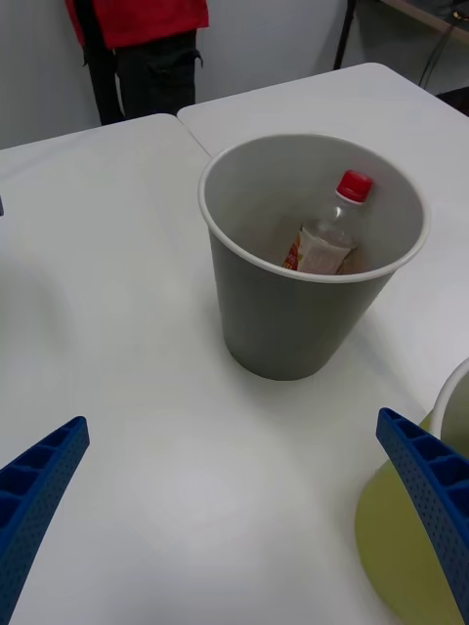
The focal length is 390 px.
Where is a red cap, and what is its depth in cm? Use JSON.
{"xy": [352, 186], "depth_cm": 38.6}
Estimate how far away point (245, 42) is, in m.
1.692
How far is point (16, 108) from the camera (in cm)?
144.5
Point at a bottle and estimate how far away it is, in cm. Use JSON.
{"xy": [326, 246], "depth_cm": 40.3}
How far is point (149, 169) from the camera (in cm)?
72.5
